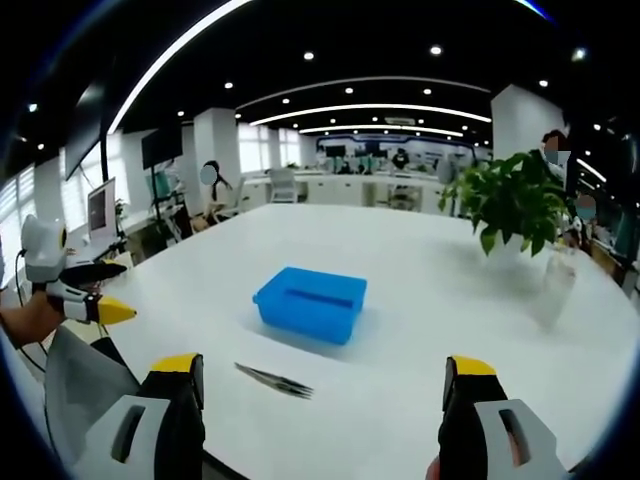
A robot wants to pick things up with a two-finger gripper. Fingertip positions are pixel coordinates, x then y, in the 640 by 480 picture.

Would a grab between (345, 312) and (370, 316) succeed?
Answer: Yes

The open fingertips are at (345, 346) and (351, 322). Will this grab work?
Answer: No

